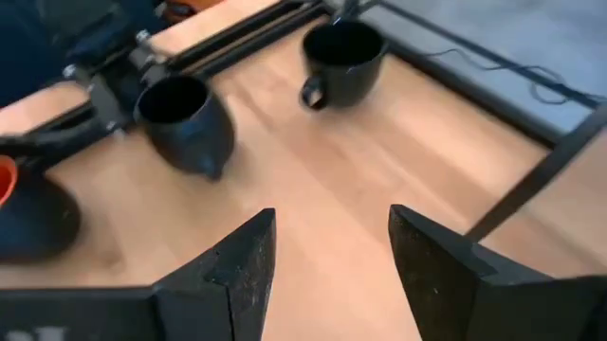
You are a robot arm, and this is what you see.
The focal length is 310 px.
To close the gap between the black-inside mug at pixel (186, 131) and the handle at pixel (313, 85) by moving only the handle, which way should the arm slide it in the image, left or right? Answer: left
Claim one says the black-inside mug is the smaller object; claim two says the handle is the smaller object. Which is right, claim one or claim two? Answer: claim two
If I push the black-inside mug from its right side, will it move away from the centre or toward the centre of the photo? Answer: away from the centre
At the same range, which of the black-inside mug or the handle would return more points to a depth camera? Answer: the black-inside mug
